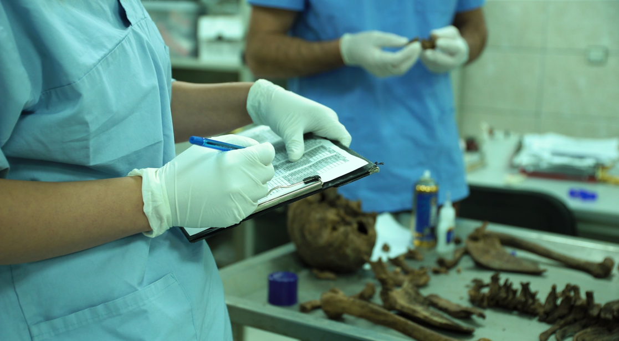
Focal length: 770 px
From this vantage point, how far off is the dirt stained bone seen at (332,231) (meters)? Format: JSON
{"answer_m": 1.217}
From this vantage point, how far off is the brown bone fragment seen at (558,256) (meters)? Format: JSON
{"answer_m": 1.276}
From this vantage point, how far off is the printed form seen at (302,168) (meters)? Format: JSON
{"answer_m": 0.918}
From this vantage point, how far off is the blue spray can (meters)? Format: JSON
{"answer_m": 1.372}
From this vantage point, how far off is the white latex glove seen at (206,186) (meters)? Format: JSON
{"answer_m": 0.836}
